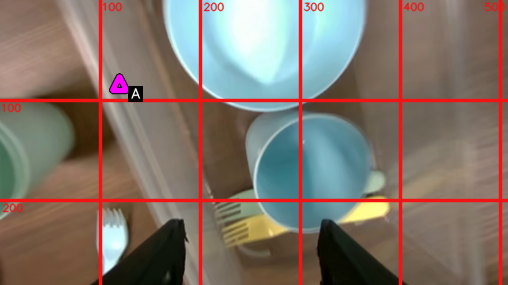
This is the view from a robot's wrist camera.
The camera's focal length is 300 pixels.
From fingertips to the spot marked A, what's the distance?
Around 7.6 inches, I'd say.
